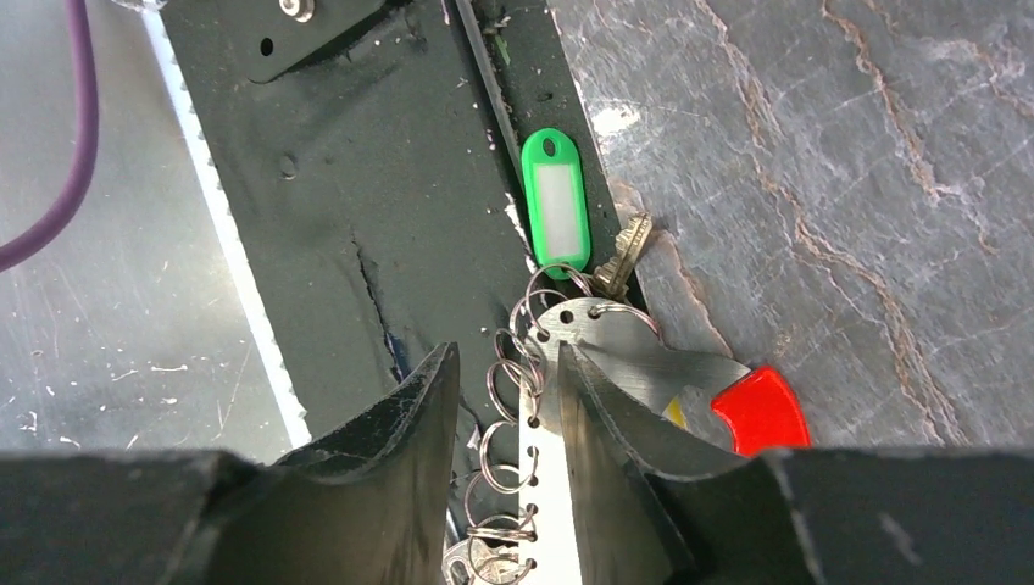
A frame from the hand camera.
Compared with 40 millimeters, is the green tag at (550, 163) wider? No.
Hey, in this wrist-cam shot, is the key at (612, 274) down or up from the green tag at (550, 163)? Down.
